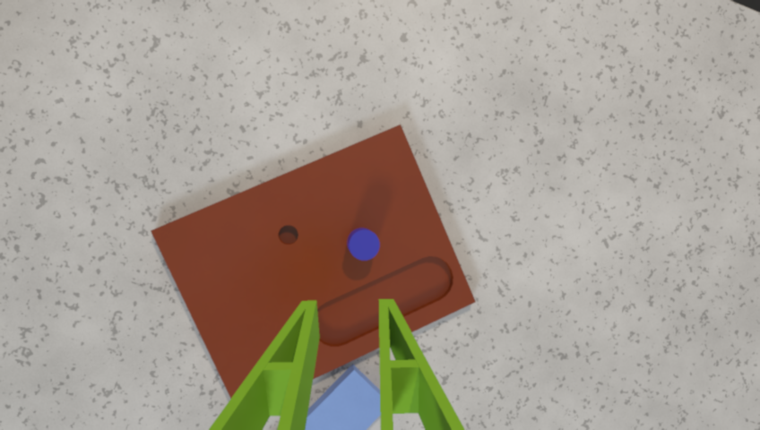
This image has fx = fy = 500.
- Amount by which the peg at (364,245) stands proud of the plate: 1.7 cm
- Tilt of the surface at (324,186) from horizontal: 0°
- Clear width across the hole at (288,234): 1.2 cm
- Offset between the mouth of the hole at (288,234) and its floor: 0.6 cm
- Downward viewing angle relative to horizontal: 82°
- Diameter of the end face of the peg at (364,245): 1.7 cm
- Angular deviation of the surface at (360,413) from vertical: 90°
